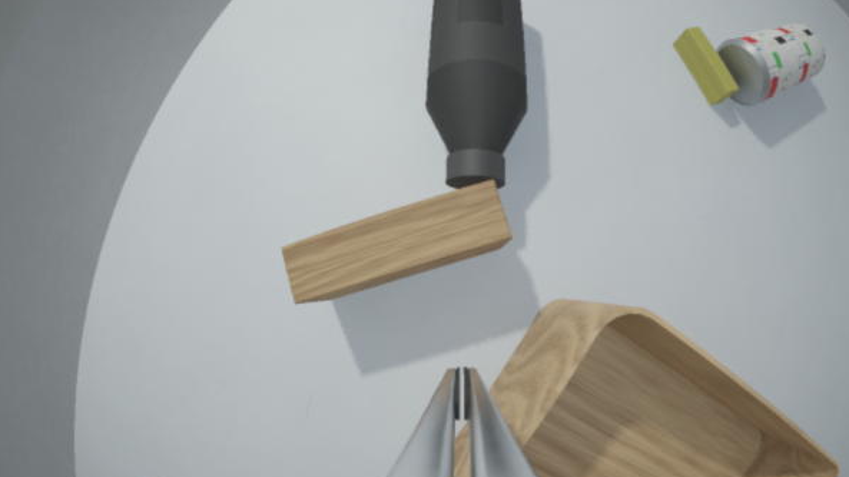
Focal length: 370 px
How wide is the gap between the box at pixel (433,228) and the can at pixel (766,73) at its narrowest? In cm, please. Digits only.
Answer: 21.5
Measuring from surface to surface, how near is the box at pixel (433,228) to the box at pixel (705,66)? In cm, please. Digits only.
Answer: 19.2
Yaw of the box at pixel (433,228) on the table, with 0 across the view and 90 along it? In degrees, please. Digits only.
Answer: 16
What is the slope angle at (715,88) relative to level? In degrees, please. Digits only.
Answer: 89
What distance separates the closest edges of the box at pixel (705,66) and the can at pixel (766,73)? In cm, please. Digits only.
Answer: 0.6
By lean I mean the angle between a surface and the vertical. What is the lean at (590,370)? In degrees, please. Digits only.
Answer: 90
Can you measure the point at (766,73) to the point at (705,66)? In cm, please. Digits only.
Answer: 4.8
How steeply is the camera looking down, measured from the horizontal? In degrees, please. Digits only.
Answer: 81
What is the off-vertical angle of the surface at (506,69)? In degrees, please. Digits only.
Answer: 60
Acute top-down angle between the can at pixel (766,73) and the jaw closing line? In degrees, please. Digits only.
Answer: 27
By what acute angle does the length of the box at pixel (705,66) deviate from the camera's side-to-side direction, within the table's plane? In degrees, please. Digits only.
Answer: 66
